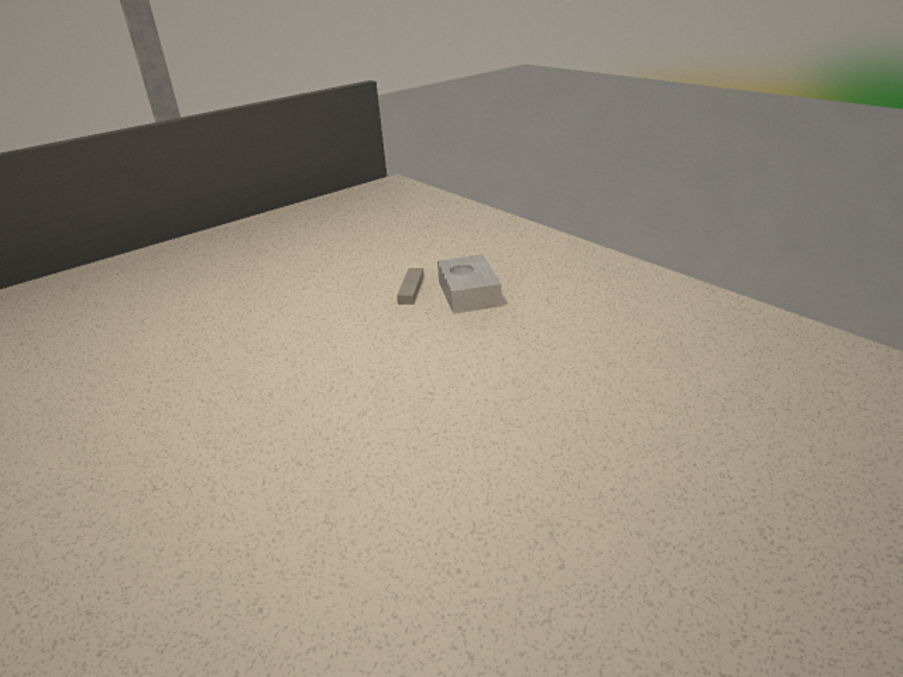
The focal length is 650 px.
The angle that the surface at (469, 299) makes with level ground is 90°.
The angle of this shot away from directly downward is 59°.
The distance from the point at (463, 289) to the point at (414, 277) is 10 cm.
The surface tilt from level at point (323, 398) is 0°.
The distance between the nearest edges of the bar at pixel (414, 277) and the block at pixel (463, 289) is 2 cm.
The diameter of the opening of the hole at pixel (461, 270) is 3 cm.
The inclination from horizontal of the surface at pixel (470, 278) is 5°.
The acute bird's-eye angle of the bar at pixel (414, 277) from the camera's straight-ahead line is 10°.
